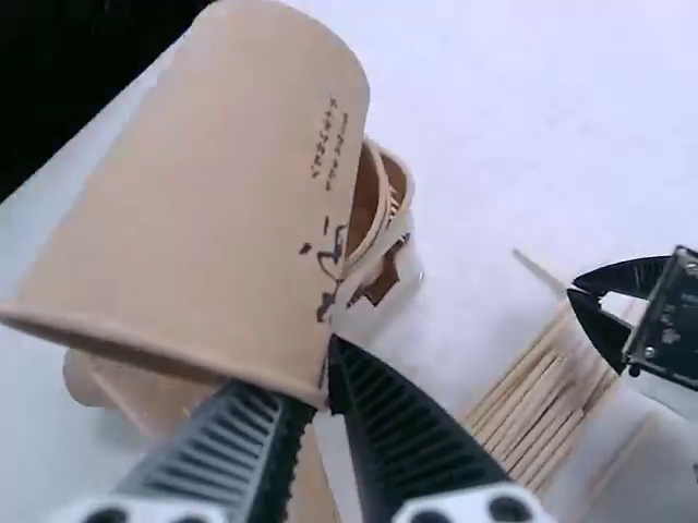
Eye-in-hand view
Query: Need to know if the surface at x=73, y=481 is further from the camera than the surface at x=569, y=275. Return JSON.
Result: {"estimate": true}
Query: Estimate how far from the lens the surface at x=558, y=296 is. [meters] Return JSON.
Result: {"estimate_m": 0.299}
Query: What's the camera depth reading for the surface at x=378, y=331 (meters)? Return JSON.
Result: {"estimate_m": 0.317}
Query: how far between the surface at x=569, y=275 and the surface at x=558, y=296
[meters] Return JSON.
Result: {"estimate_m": 0.015}
